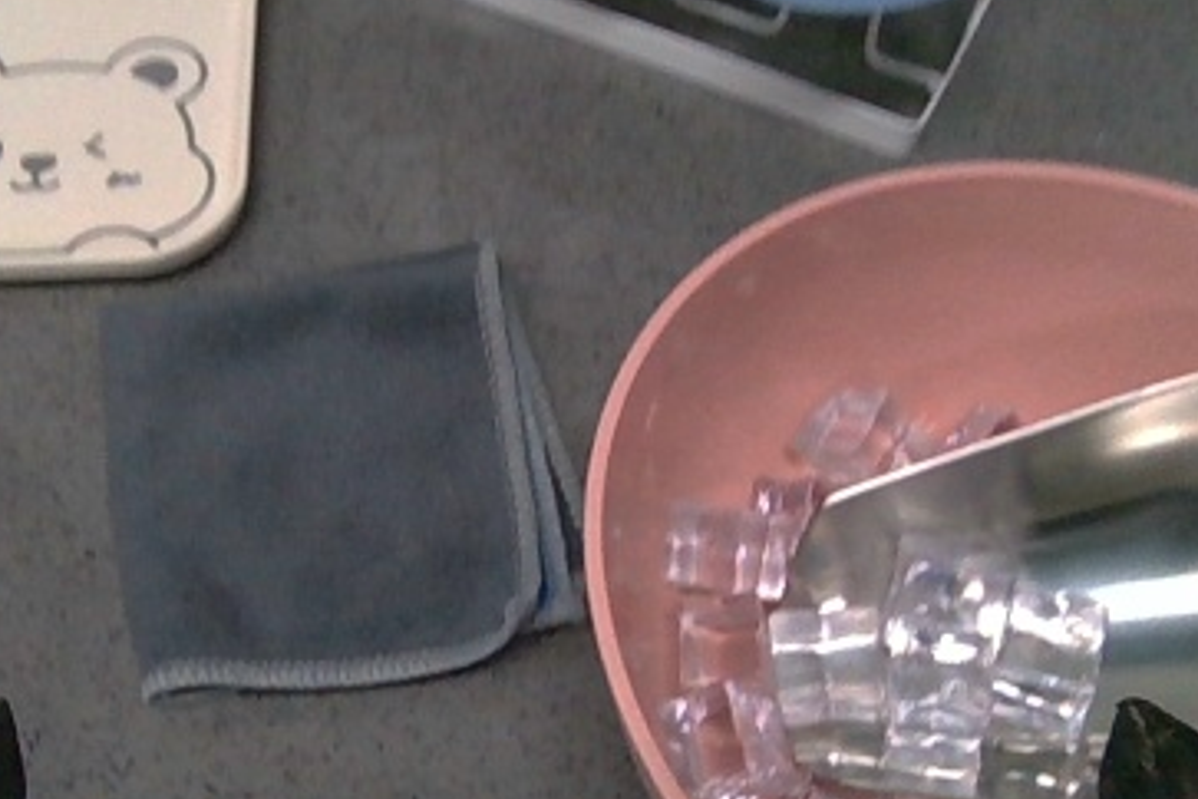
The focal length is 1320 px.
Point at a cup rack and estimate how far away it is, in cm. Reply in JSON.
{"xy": [658, 1], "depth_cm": 46.0}
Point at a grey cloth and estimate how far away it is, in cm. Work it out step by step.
Pixel: (341, 473)
Opposite edges: (112, 513), (563, 444)
Apparent span = sqrt((563 - 112)^2 + (513 - 444)^2) = 456 px
True span: about 12.3 cm
Distance from the camera = focal length * true span / apparent span = 1320 * 12.3 / 456 = 35.6 cm
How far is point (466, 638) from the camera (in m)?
0.33
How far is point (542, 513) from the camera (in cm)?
34.6
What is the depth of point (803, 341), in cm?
31.3
